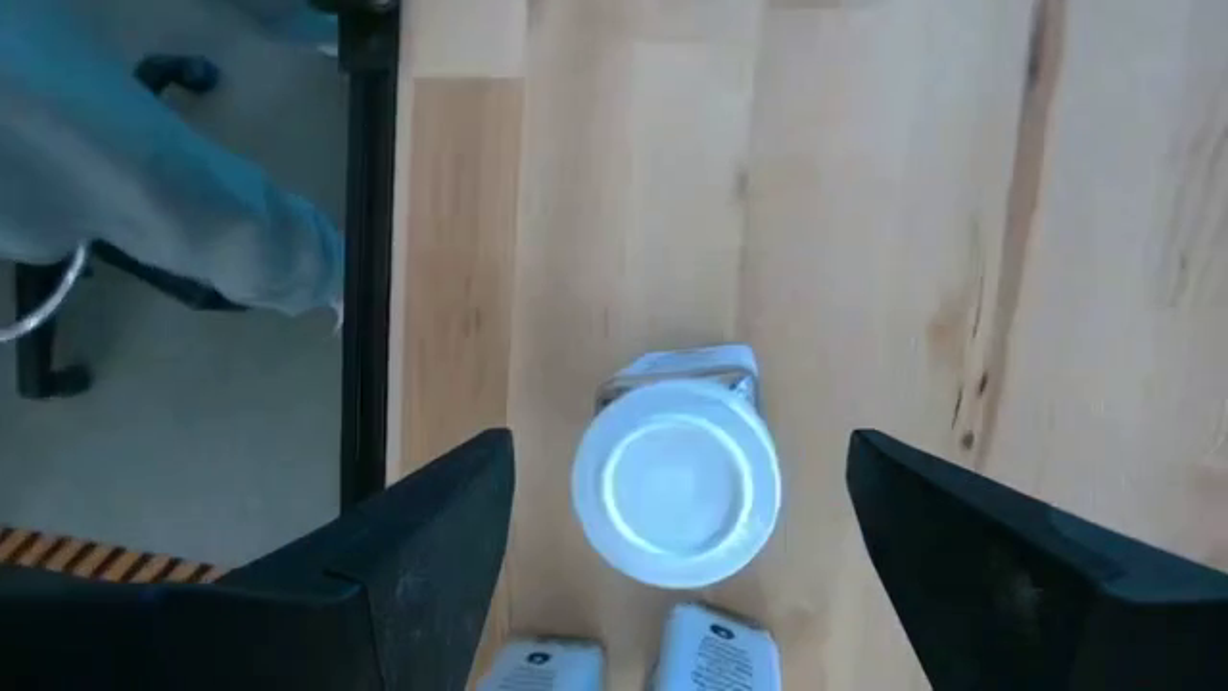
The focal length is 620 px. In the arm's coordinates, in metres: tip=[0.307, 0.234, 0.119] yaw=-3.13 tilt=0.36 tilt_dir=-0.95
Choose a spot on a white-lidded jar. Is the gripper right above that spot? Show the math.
White-lidded jar: at (676, 490)
Spot straight below the gripper: (696, 431)
Gap right in the image ≈ -0.004 m
Gap up in the image ≈ -0.013 m
Image right, in the arm's axes = (cos(yaw), sin(yaw)) = (cos(-3.13), sin(-3.13)) = (-1.000, -0.012)
Image up, in the arm's axes = (-sin(yaw), cos(yaw)) = (0.012, -1.000)
Move = gap right · image right + gap up · image up = -0.004 · (-1.000, -0.012) + (-0.013) · (0.012, -1.000) = (0.004, 0.013) m
Target = tip + move = (0.307, 0.234) + (0.004, 0.013) = (0.311, 0.247) m
Distance to move = √(0.004² + 0.013²) = 0.014 m
Lined up (within 0.02 m)? 0.014 < 0.02, so yes
